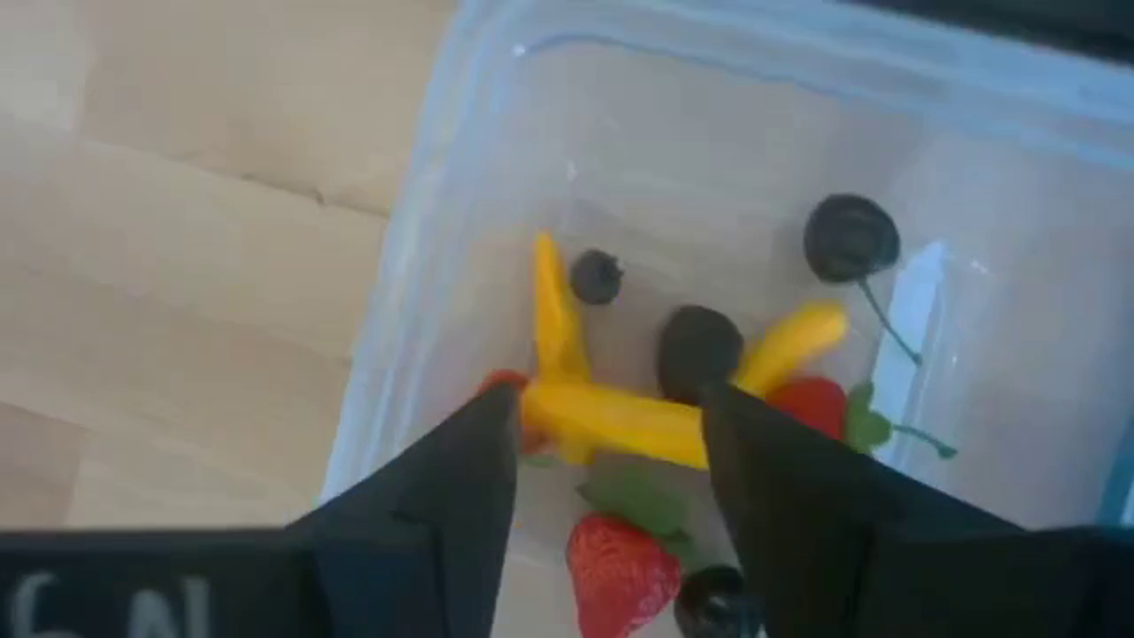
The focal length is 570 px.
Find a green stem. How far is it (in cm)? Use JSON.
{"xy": [915, 357], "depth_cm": 17.0}
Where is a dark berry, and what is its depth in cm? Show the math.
Location: (699, 339)
Opposite edges: (657, 346), (738, 366)
Size in pixels = √((738 - 657)² + (366 - 346)²) = 83 px
True size ≈ 2.4 cm
Depth = focal length · true size / size in pixels = 570 · 2.4 / 83 = 16.5 cm
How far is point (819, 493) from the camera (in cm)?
6.9
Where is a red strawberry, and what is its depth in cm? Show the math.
Location: (624, 569)
Opposite edges: (573, 575), (679, 575)
Size in pixels = 679 - 573 = 106 px
True size ≈ 3.0 cm
Depth = focal length · true size / size in pixels = 570 · 3.0 / 106 = 16.1 cm
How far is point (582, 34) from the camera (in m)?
0.179
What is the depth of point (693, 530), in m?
0.171
